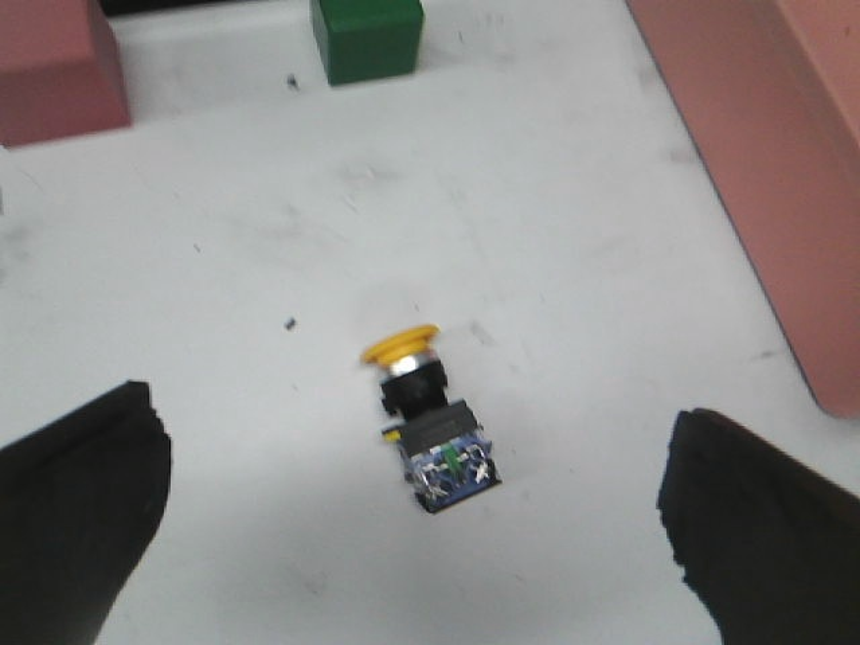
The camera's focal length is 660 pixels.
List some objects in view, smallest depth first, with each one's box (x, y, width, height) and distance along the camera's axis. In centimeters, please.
red block: [0, 0, 130, 146], 28.1 cm
red block: [628, 0, 232, 417], 30.7 cm
green block: [312, 0, 111, 85], 31.8 cm

